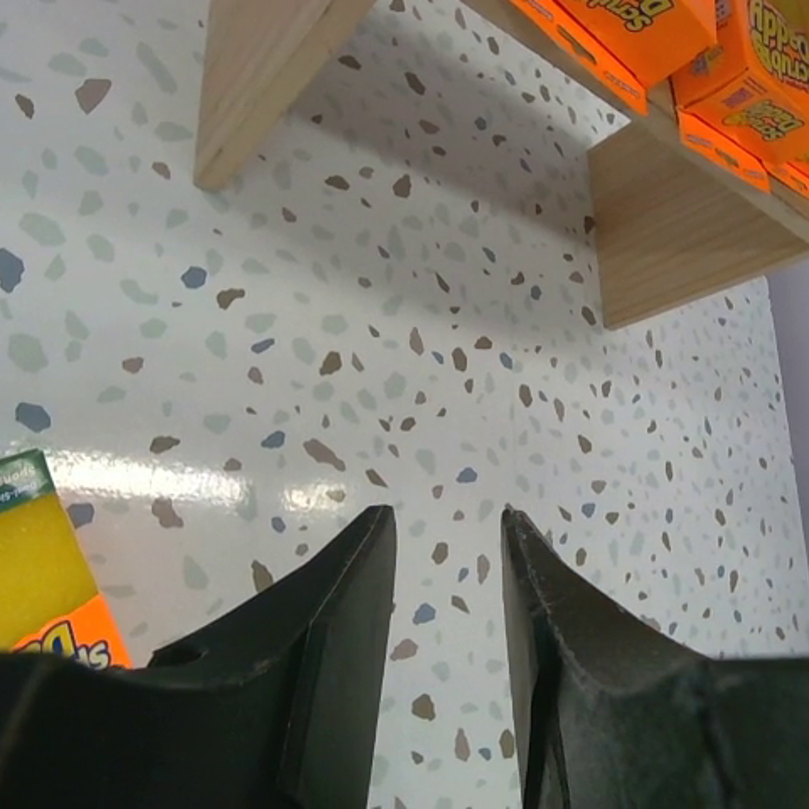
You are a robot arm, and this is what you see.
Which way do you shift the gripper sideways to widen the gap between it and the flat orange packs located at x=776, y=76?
left
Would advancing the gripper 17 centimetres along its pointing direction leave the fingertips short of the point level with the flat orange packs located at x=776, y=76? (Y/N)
Y
